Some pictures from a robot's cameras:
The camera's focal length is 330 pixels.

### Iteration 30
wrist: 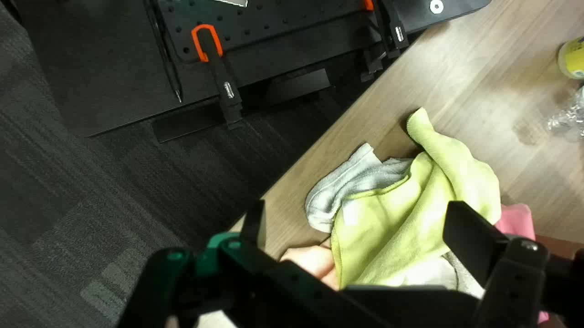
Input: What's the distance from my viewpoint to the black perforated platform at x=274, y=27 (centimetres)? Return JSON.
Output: {"value_cm": 42.2}
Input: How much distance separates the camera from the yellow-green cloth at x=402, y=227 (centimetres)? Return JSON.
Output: {"value_cm": 42.2}

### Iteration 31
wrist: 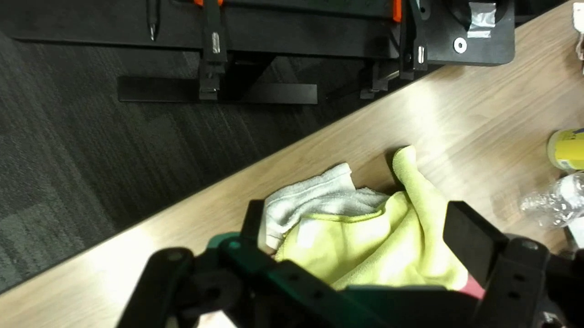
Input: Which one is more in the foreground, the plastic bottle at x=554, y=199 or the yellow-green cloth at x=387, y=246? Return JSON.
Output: {"value": "yellow-green cloth"}
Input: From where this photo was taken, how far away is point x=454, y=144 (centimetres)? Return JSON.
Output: {"value_cm": 50.7}

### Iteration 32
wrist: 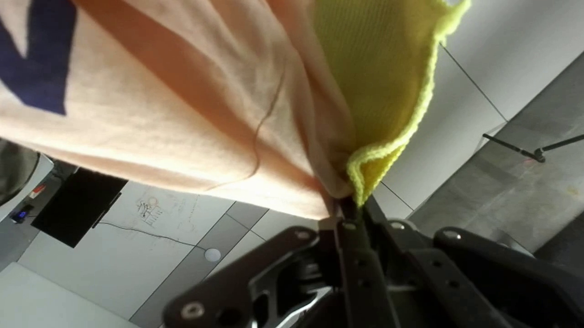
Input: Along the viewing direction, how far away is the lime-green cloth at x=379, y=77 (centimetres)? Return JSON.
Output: {"value_cm": 15.5}
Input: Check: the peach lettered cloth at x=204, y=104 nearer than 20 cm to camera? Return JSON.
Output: {"value": true}
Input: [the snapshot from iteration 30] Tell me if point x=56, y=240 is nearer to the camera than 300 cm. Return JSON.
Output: {"value": true}
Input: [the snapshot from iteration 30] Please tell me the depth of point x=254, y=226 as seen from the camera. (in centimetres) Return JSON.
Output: {"value_cm": 13.1}

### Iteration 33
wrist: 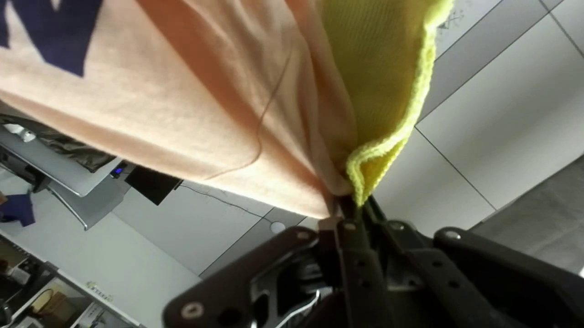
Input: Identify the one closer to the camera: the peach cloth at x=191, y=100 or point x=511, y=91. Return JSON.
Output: {"value": "peach cloth at x=191, y=100"}
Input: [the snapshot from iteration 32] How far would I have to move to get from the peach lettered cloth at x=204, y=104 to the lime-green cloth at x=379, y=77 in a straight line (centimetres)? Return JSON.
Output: {"value_cm": 8.0}

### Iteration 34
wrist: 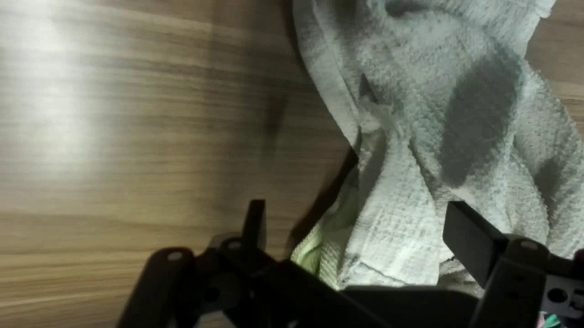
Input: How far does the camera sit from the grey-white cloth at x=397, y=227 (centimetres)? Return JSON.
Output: {"value_cm": 17.1}
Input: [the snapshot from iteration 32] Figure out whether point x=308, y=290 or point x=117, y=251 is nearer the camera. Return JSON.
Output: {"value": "point x=308, y=290"}
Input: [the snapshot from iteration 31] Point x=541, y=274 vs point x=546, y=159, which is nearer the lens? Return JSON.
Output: {"value": "point x=541, y=274"}
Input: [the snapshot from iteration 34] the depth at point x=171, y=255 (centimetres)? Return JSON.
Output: {"value_cm": 10.6}
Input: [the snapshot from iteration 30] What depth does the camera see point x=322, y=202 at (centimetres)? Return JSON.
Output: {"value_cm": 47.6}
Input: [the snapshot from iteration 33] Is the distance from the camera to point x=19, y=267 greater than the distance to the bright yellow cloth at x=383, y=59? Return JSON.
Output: {"value": true}
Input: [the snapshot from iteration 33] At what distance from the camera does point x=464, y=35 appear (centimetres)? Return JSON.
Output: {"value_cm": 229.5}
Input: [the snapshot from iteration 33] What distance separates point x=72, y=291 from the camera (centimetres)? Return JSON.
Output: {"value_cm": 264.9}
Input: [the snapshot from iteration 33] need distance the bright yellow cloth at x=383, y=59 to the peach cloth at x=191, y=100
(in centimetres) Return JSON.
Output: {"value_cm": 8.7}
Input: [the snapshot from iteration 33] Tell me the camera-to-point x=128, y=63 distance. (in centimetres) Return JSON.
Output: {"value_cm": 13.4}
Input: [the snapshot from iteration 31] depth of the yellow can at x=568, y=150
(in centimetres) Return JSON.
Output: {"value_cm": 52.9}
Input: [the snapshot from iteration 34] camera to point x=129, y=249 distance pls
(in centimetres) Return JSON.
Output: {"value_cm": 20.5}
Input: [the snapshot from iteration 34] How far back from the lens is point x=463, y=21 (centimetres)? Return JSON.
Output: {"value_cm": 15.5}
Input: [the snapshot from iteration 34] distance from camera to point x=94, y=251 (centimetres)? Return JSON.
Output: {"value_cm": 19.8}
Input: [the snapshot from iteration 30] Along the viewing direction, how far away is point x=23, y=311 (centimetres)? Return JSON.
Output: {"value_cm": 107.0}
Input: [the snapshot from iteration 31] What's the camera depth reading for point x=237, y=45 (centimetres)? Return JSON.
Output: {"value_cm": 35.7}
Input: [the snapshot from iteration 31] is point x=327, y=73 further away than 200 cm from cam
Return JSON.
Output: {"value": false}
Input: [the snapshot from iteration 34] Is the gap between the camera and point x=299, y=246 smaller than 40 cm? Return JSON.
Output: {"value": true}
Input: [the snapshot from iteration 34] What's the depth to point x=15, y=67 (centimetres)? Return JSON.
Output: {"value_cm": 13.2}
